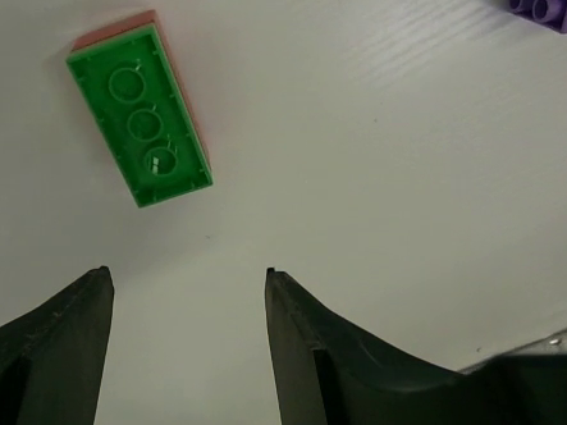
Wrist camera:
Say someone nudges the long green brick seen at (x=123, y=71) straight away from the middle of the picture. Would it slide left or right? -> Left.
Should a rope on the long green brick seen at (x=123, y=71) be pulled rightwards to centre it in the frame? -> Yes.
